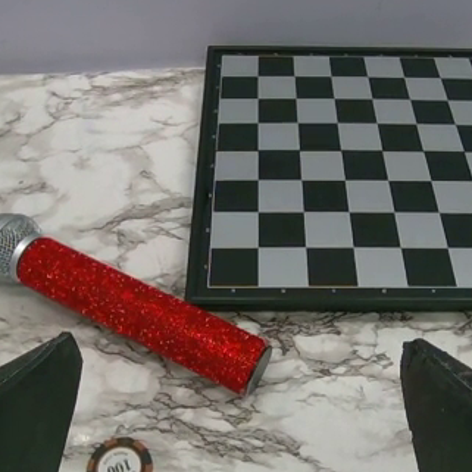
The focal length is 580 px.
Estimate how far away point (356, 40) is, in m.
0.593
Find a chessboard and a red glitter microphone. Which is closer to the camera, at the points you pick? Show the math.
Chessboard: pixel (374, 180), depth ~ 47.4 cm
Red glitter microphone: pixel (12, 249), depth ~ 40.0 cm
Compare the depths: 40.0 < 47.4
Answer: red glitter microphone
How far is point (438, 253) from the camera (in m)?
0.429
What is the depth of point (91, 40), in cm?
57.8
